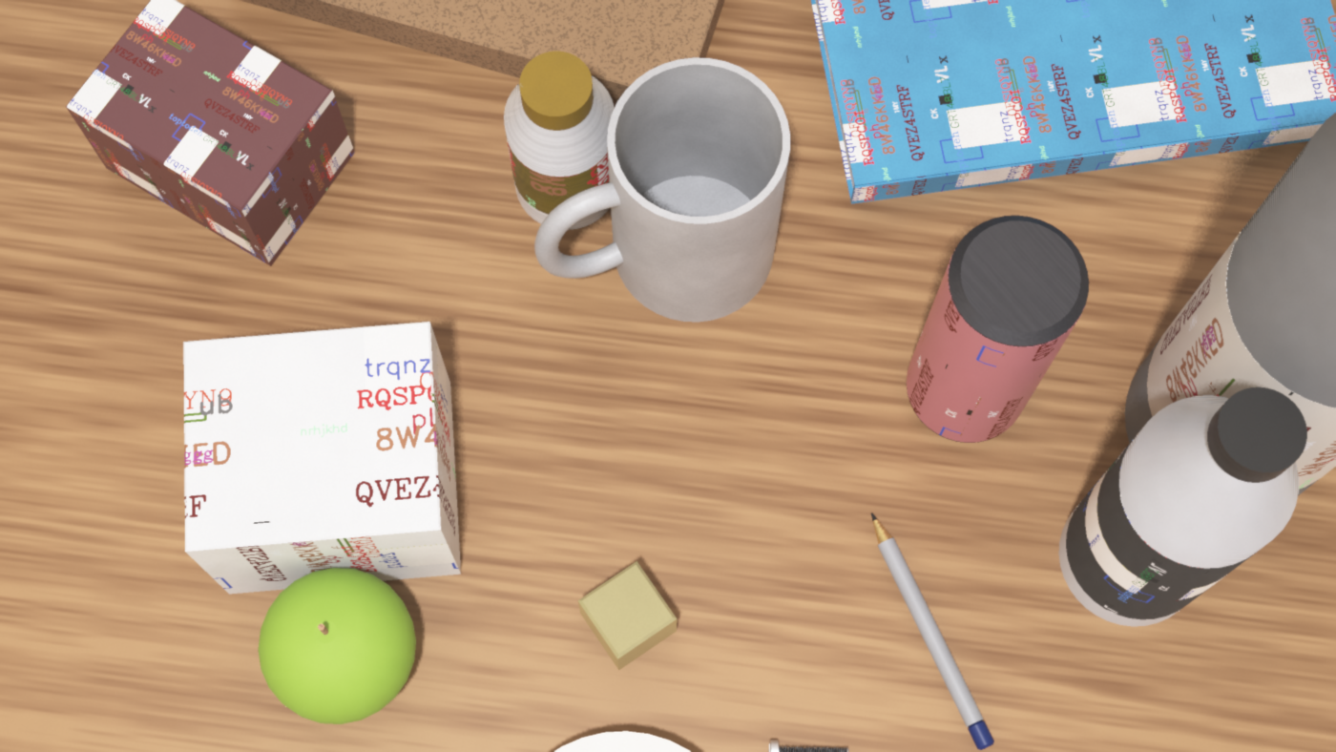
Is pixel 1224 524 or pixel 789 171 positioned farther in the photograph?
pixel 789 171

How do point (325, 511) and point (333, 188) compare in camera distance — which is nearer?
point (325, 511)

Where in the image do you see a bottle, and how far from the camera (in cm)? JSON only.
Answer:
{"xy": [1184, 505], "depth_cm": 66.0}

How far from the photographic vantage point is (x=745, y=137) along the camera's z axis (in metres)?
0.800

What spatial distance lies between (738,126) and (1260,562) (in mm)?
292

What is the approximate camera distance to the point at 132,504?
808 mm

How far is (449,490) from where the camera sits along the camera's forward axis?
0.778 meters

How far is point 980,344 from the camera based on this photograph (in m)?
0.705

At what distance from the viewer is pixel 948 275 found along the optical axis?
705 mm

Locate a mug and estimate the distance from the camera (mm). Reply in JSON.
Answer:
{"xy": [689, 168], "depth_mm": 847}

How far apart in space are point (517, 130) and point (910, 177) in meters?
0.181

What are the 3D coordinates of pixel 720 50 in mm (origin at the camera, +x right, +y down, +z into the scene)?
(24, -154, 880)

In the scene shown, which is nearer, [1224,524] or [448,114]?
[1224,524]

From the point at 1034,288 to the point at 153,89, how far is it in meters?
0.383

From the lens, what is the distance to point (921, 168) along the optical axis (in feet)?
2.758

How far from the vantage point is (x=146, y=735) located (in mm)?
776

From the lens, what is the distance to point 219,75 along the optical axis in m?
0.803

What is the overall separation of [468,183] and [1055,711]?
350 mm

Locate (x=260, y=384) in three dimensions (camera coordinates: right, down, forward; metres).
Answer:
(-0.162, 0.003, 0.742)
